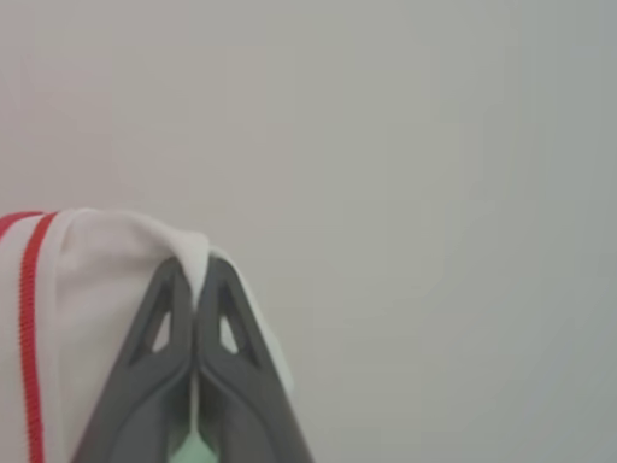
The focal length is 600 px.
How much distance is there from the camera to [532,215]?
0.33 meters

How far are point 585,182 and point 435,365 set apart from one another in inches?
4.58

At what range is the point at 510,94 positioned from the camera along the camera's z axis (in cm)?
32.2

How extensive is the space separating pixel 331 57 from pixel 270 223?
0.09m

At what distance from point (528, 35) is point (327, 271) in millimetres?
156

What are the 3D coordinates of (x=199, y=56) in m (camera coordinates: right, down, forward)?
(-0.058, -0.095, 0.315)

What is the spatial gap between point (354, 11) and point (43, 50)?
0.17 metres

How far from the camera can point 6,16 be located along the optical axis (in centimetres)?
30.5

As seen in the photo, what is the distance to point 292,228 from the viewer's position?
0.32 m

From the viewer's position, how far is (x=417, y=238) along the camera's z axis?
0.32 metres

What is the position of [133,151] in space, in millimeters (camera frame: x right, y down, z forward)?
(-94, -43, 312)

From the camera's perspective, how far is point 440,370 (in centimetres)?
32.5

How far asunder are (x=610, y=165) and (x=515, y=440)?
0.14 m

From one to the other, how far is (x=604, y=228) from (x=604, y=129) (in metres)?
0.05

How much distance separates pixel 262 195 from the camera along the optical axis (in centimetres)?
31.7

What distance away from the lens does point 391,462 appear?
1.062 feet

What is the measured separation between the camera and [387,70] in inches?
12.56

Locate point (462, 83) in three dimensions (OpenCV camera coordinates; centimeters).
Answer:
(7.7, -7.6, 32.1)
